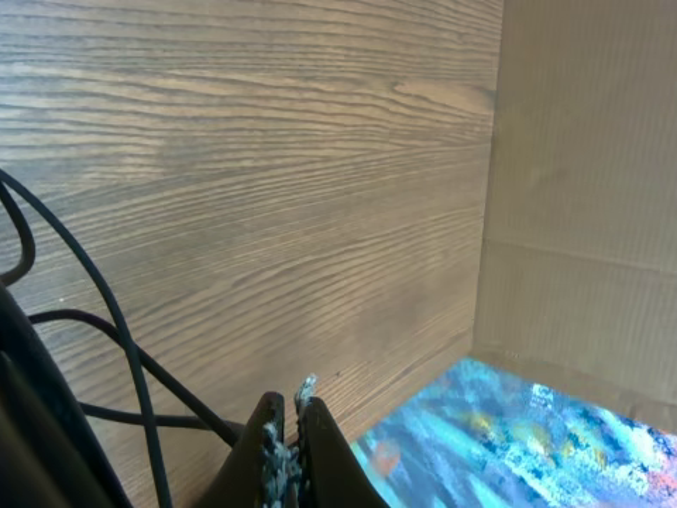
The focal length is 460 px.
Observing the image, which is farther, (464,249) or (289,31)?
(464,249)

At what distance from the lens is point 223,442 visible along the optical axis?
41.0 cm

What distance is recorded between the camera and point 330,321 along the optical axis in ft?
1.621

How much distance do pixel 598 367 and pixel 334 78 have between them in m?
0.553

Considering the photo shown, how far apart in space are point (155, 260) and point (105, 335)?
0.205 feet

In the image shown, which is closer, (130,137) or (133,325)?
(130,137)

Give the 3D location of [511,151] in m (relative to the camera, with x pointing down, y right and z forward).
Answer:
(-0.148, 0.249, 0.685)

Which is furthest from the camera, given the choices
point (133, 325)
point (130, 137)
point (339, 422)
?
point (339, 422)

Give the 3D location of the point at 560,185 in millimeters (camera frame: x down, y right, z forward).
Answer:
(-94, 303, 654)

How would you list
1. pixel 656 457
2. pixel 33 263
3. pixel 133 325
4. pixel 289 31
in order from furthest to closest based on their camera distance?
1. pixel 656 457
2. pixel 289 31
3. pixel 133 325
4. pixel 33 263

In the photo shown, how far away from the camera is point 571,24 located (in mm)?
602

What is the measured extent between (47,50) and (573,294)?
680mm

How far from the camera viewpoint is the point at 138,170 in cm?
30.2

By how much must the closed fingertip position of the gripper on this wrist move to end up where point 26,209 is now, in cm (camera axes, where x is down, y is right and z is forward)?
(-6.0, -17.5, 15.9)

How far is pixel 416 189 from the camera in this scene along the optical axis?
1.870 feet

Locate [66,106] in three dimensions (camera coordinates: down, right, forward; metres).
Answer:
(-0.088, -0.163, 0.261)

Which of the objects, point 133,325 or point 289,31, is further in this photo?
point 289,31

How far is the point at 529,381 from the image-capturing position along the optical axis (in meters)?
0.762

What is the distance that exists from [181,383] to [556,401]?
61.8 centimetres

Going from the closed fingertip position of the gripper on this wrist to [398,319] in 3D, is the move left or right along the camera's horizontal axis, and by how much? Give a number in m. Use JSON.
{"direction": "right", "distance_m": 0.085}

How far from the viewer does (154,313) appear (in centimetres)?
33.2

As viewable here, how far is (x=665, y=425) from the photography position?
25.17 inches

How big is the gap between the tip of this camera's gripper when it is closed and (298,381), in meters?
0.392

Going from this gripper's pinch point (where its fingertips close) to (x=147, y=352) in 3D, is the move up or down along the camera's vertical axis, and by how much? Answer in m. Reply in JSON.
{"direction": "down", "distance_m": 0.040}

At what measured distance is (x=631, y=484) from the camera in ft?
2.292

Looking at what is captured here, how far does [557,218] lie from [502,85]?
203 millimetres

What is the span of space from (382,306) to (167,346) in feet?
0.947
